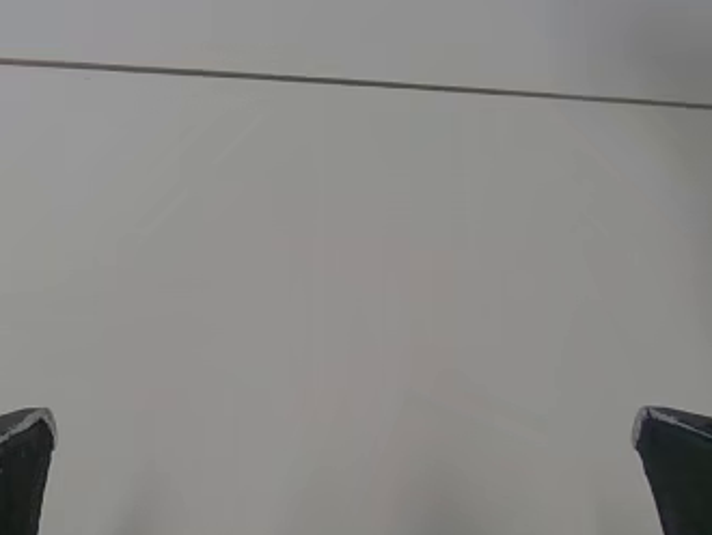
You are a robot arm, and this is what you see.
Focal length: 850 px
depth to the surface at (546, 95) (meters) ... 0.25
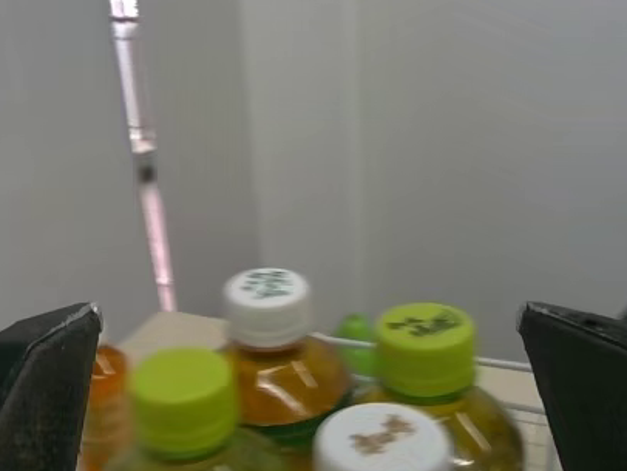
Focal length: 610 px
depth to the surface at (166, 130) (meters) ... 0.85
